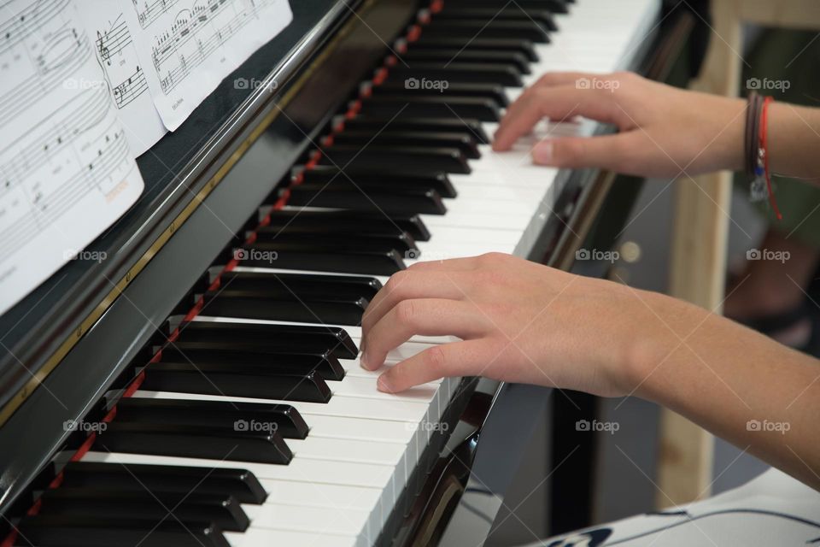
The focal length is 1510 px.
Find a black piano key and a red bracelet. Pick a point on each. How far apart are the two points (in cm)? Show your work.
Black piano key: pixel (144, 506), depth ~ 68.2 cm
Red bracelet: pixel (765, 155), depth ~ 97.4 cm
Gap across the image ~ 39.3 cm
Depth gap = 97.4 - 68.2 = 29.2 cm
Distance = sqrt(gap across the image**2 + depth gap**2) = sqrt(39.3**2 + 29.2**2) = 49.0 cm
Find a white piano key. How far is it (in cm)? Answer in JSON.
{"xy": [321, 408], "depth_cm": 73.6}
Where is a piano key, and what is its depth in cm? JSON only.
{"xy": [270, 471], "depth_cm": 69.9}
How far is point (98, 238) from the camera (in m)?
0.733
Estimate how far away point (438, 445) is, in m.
0.744
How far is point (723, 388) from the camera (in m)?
0.723
